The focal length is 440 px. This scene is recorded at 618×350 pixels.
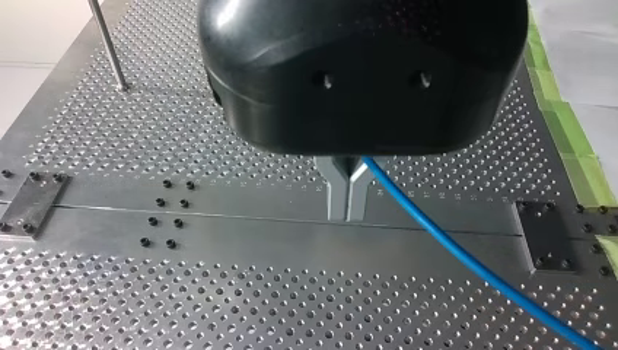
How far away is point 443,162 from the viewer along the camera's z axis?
612mm

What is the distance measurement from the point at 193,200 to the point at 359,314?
251 mm

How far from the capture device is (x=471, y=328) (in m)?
0.459

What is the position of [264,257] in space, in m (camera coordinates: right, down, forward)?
(-0.057, 0.079, 0.509)

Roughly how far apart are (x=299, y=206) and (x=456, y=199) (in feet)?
0.665

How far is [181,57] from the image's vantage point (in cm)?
76.2

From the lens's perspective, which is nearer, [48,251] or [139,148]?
[48,251]

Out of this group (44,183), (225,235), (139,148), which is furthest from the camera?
(139,148)

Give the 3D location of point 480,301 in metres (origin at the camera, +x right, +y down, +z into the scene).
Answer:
(0.179, 0.121, 0.480)

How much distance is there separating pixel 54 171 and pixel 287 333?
38.2 centimetres

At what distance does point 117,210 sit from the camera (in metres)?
0.548

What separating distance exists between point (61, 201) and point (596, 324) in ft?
2.066

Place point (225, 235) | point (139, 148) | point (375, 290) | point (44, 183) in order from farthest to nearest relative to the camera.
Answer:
point (139, 148), point (44, 183), point (225, 235), point (375, 290)

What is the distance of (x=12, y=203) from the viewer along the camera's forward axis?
1.792 feet

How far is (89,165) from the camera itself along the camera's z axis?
0.595 m

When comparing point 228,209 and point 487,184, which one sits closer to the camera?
point 228,209

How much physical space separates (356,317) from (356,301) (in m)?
0.018

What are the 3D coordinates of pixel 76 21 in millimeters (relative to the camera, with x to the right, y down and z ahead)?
(-888, -627, 1660)

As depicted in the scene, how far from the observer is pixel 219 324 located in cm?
45.7

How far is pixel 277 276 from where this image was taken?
0.496 meters

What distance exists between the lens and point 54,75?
72.1cm

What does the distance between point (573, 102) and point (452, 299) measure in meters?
0.425

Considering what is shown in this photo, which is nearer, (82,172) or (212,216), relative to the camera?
(212,216)
